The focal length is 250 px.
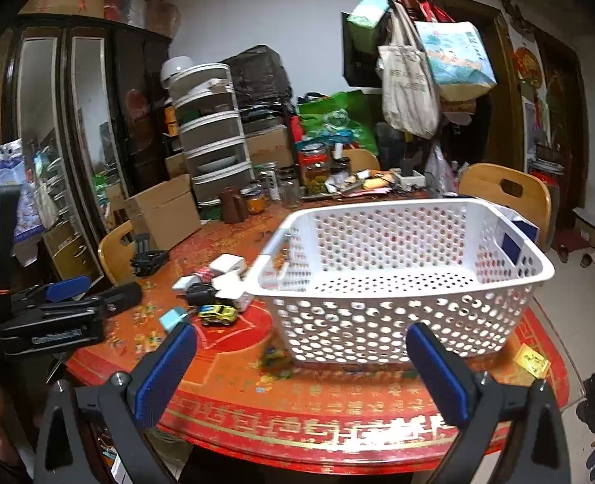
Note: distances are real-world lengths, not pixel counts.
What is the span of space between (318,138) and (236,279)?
1054 mm

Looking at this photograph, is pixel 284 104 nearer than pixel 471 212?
No

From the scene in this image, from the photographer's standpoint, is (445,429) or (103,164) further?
(103,164)

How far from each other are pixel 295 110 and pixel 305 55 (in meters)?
0.437

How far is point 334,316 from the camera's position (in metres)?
0.211

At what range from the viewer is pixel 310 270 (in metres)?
0.406

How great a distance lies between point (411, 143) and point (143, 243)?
4.258 feet

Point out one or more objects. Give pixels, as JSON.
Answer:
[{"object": "yellow card", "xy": [532, 359]}]

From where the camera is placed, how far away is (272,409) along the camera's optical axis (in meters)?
0.228

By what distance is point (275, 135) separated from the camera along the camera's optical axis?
1.195m

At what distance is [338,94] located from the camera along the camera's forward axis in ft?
3.750

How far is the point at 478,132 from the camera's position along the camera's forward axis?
35.18 inches

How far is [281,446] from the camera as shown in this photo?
18.5 centimetres

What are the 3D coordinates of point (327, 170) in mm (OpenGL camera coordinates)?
(105, 251, -841)

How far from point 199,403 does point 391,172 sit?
0.910 m

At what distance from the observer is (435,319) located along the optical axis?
7.01 inches

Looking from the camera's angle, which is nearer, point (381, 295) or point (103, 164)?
point (381, 295)

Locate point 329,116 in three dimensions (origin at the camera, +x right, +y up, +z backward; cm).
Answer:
(16.9, 67.9, -121.4)
